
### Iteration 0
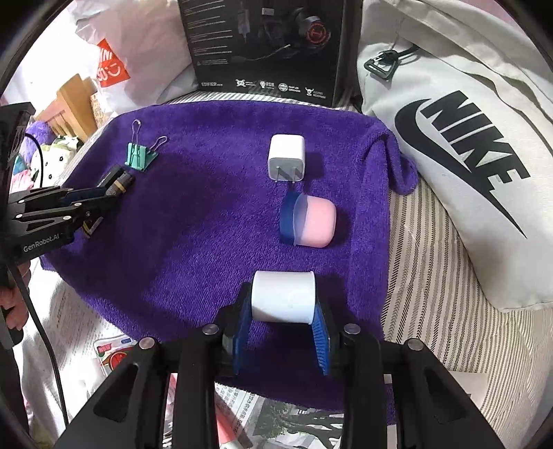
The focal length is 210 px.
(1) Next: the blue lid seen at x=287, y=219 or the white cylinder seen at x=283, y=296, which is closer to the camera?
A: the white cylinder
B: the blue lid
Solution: A

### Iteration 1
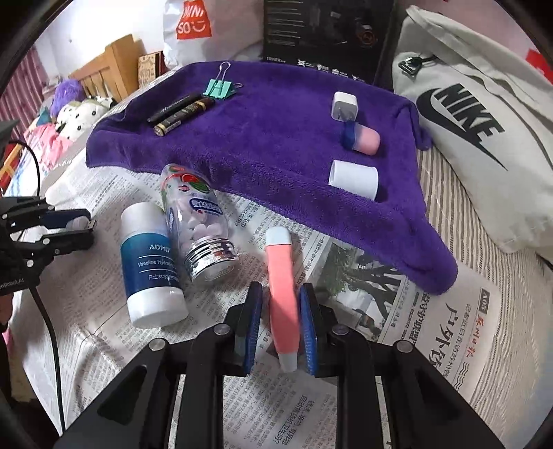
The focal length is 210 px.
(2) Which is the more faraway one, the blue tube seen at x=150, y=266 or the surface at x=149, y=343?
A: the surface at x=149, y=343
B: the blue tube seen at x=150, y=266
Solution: B
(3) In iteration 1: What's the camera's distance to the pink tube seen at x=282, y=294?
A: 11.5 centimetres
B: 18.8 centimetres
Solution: A
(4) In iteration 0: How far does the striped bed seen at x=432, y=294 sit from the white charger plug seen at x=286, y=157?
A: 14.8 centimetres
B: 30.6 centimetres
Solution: A
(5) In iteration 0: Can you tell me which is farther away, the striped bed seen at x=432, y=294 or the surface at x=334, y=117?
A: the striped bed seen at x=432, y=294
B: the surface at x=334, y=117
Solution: B
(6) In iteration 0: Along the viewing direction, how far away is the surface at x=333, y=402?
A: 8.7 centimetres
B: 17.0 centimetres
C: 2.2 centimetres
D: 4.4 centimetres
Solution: A
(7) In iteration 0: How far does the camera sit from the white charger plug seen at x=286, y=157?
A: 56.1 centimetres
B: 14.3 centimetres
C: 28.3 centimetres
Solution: B
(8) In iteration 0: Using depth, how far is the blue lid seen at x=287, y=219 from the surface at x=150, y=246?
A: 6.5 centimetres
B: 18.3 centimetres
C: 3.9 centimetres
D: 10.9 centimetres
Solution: D
